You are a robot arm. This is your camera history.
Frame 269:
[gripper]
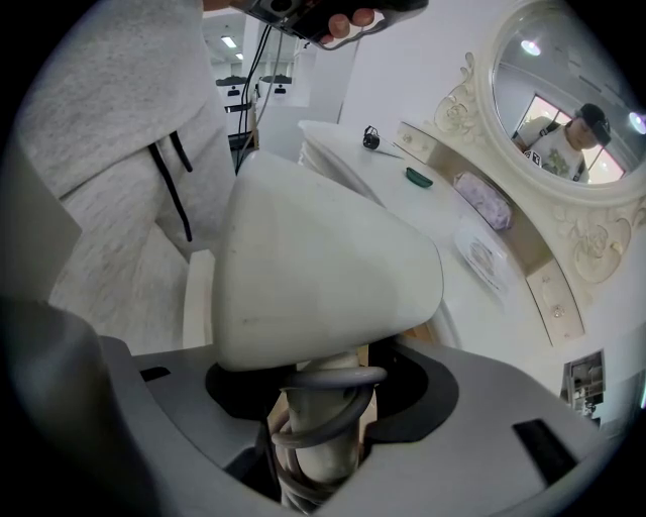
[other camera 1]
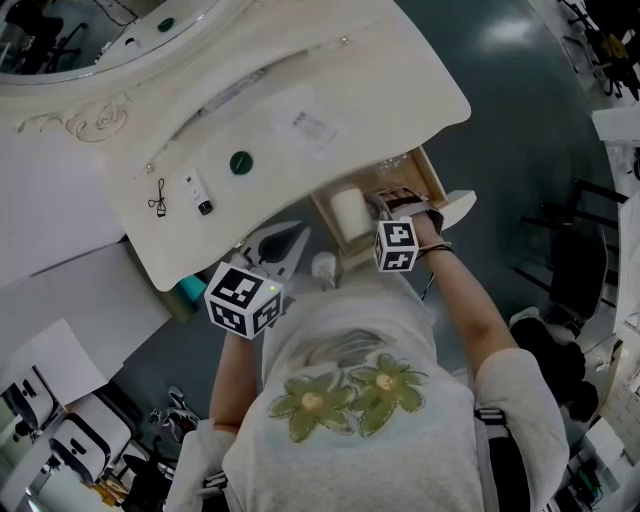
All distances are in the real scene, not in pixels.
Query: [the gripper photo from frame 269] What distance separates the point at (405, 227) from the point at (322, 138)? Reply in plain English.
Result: Going straight from the point at (405, 227) to the point at (322, 138) covers 13.0 inches.
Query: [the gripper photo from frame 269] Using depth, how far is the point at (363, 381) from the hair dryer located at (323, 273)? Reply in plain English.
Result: The Euclidean distance from the point at (363, 381) to the hair dryer located at (323, 273) measures 2.2 inches.
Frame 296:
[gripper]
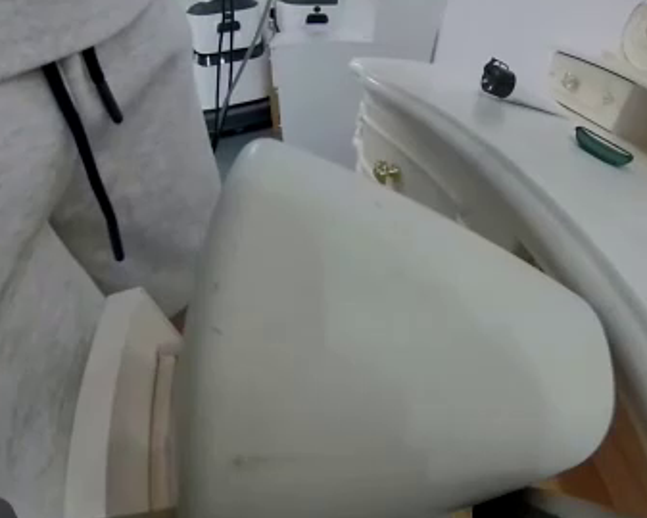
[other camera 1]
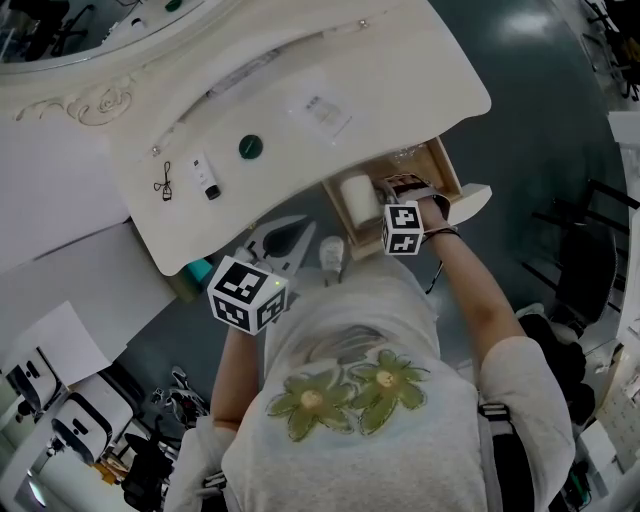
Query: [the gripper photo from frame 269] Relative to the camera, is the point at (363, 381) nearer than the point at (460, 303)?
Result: Yes
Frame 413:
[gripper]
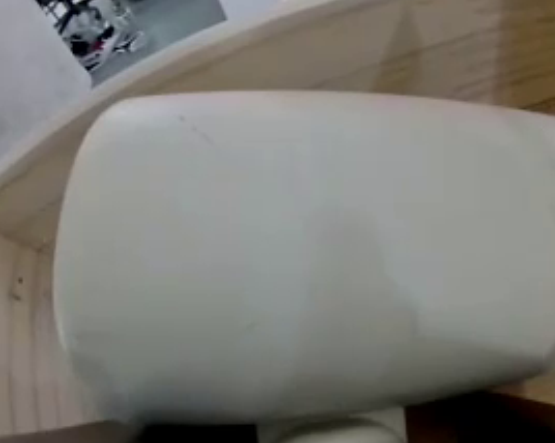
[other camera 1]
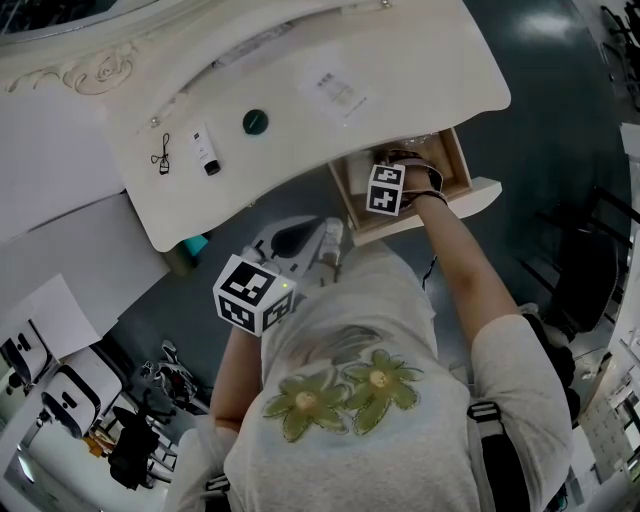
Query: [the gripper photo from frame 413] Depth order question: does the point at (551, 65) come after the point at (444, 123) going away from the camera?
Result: Yes
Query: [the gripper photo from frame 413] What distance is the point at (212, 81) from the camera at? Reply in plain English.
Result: From the lens, the point at (212, 81) is about 3.3 inches away.
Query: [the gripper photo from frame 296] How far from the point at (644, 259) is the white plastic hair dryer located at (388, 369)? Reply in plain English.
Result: The actual distance between the white plastic hair dryer located at (388, 369) and the point at (644, 259) is close to 5.2 inches.
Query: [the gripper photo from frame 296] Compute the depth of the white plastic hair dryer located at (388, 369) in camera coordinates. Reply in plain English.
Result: The white plastic hair dryer located at (388, 369) has a depth from the camera of 2.2 inches.
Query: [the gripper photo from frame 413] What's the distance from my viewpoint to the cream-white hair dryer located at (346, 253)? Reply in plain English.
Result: The distance between the camera and the cream-white hair dryer located at (346, 253) comes out to 2.2 inches.
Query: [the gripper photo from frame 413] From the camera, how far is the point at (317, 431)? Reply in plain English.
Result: The distance from the camera to the point at (317, 431) is 2.5 inches.
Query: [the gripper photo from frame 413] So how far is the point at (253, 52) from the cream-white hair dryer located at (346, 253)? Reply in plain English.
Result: The 3D distance between the point at (253, 52) and the cream-white hair dryer located at (346, 253) comes to 2.3 inches.
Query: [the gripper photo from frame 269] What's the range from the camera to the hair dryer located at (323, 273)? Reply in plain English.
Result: The distance between the lens and the hair dryer located at (323, 273) is 2.3 inches.
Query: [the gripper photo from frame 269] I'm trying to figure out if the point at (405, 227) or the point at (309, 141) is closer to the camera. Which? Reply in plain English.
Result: The nearer to the camera, of the point at (405, 227) and the point at (309, 141), is the point at (405, 227).
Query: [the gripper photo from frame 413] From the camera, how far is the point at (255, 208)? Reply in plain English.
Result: The point at (255, 208) has a depth from the camera of 2.2 inches.
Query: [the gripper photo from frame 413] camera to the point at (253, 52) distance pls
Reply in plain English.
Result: From the lens, the point at (253, 52) is about 3.1 inches away.
